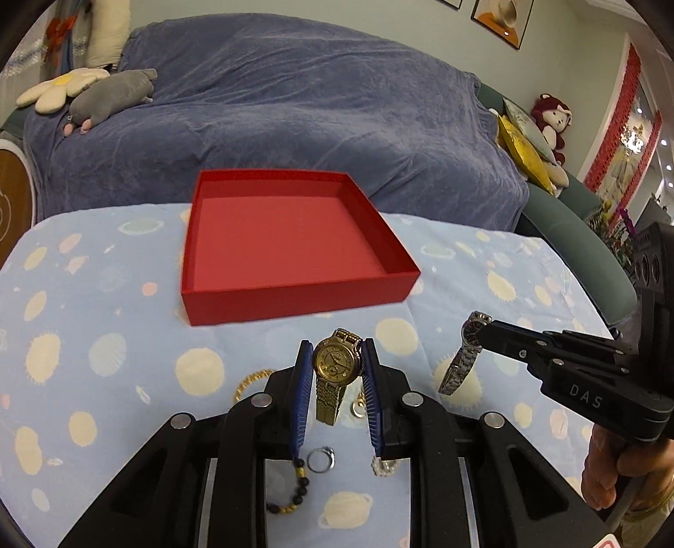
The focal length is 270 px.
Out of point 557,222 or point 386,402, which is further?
point 557,222

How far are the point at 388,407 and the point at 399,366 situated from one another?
0.189 metres

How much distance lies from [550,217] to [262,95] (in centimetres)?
138.9

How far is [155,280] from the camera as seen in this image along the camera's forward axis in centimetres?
25.0

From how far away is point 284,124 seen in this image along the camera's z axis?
0.749 metres

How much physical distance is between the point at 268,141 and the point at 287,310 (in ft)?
2.178

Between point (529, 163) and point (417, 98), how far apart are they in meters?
0.702

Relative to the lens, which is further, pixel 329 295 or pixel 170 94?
pixel 170 94

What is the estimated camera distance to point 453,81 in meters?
1.188

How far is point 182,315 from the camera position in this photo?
23.2cm

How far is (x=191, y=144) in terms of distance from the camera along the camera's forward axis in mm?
664

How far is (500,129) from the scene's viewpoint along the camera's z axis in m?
1.228

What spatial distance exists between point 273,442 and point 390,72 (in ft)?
4.837

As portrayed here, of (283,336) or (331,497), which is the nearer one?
(331,497)

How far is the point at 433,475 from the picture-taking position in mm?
46

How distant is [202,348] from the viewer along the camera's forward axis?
215mm

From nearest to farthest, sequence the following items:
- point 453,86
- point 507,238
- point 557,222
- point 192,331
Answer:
1. point 192,331
2. point 507,238
3. point 557,222
4. point 453,86

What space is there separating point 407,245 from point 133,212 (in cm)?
43.0

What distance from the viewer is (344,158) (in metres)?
0.805

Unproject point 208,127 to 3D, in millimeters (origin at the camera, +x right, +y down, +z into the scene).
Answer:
(-397, -457, 678)

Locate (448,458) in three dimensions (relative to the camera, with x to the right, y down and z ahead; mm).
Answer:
(28, 45, 51)

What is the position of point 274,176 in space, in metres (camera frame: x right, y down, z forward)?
(-0.097, -0.153, 0.394)

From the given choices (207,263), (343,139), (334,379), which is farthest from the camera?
(343,139)
